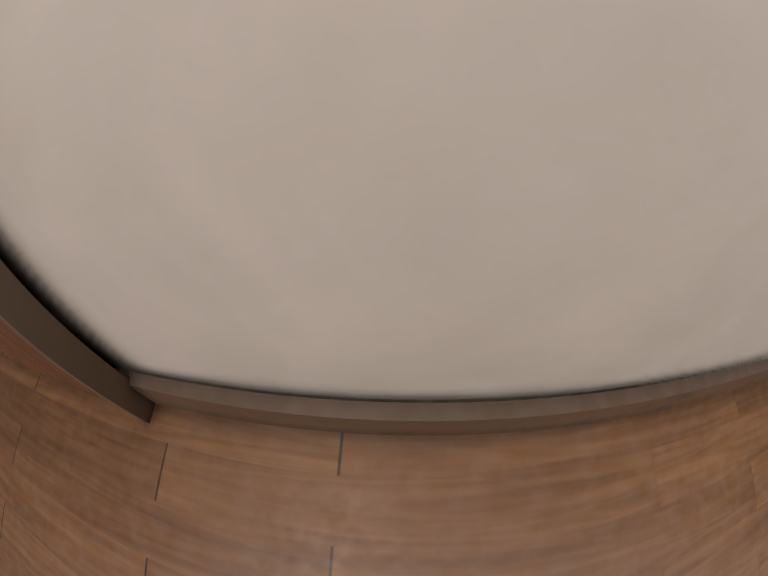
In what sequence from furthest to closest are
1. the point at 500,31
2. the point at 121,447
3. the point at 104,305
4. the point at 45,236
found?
the point at 121,447 → the point at 104,305 → the point at 45,236 → the point at 500,31

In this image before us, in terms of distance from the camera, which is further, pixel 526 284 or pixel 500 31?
pixel 526 284

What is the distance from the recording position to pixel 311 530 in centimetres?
44.3

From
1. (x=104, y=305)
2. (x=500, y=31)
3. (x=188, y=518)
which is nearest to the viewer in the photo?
(x=500, y=31)

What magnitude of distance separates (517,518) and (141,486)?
2.383ft

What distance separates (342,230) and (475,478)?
0.487m

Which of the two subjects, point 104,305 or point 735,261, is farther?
point 104,305

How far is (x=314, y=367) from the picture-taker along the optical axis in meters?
0.427

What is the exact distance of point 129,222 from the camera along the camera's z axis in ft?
0.756

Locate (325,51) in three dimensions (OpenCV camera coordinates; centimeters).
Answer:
(-3.0, -12.1, 13.7)

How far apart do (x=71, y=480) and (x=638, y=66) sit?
3.648 ft

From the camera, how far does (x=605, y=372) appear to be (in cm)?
42.6

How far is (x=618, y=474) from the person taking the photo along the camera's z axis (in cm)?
45.1

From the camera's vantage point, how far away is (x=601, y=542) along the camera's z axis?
0.376 meters

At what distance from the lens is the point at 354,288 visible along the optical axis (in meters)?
0.289

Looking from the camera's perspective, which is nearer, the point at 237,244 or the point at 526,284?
the point at 237,244

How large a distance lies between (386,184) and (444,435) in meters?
0.486

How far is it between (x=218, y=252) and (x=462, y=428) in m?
0.452

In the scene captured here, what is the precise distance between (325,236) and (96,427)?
2.634 ft

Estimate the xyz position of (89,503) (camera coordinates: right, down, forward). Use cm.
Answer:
(-65.9, 48.2, 41.3)

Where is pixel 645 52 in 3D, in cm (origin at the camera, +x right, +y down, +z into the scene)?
(14.6, -13.2, 11.0)

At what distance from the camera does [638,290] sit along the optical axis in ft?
0.885

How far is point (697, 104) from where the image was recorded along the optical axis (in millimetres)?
121
